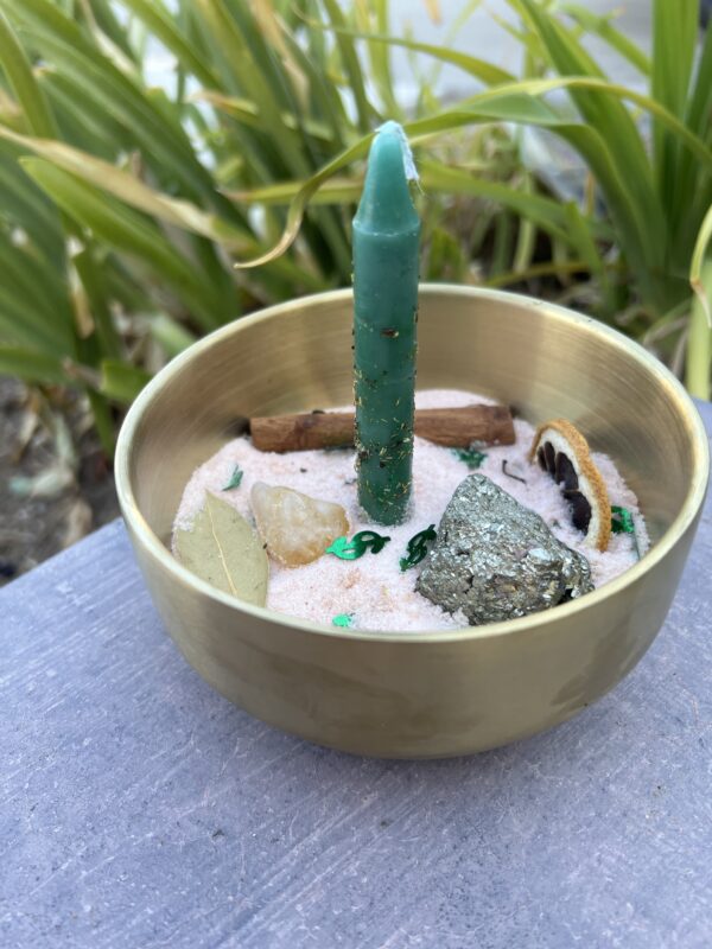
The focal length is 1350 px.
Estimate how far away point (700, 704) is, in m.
0.281
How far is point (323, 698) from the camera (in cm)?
23.8
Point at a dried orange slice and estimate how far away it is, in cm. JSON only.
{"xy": [574, 478], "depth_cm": 28.6}
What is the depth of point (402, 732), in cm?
24.1
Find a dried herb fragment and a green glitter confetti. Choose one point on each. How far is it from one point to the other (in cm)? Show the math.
Dried herb fragment: pixel (224, 552), depth ≈ 27.8 cm
Green glitter confetti: pixel (357, 545), depth ≈ 28.1 cm
Difference in the image plane ≈ 2.7 cm
Depth difference = 28.1 - 27.8 = 0.3 cm
Straight-line distance = sqrt(difference in the image plane^2 + depth difference^2) = sqrt(2.7^2 + 0.3^2) = 2.7 cm
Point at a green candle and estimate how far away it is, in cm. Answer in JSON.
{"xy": [386, 329], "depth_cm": 25.9}
